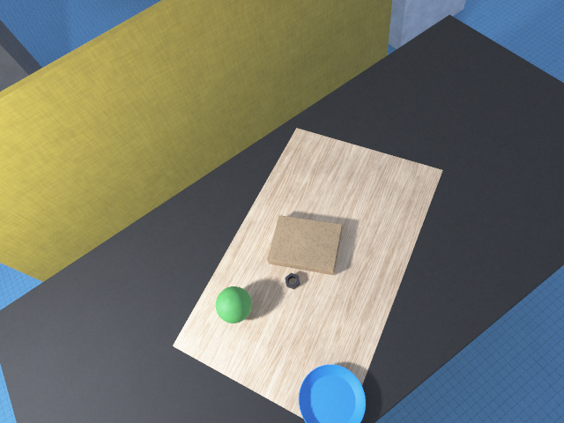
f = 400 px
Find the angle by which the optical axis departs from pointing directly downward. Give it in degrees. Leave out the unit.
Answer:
29
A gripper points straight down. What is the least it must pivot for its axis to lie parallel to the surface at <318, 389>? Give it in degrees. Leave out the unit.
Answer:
90
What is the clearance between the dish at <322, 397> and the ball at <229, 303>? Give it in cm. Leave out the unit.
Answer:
14.5
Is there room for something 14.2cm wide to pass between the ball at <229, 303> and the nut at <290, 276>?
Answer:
No.
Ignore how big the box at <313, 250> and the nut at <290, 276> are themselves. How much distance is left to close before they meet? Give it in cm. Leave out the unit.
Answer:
1.4
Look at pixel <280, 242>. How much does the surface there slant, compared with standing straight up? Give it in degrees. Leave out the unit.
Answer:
90
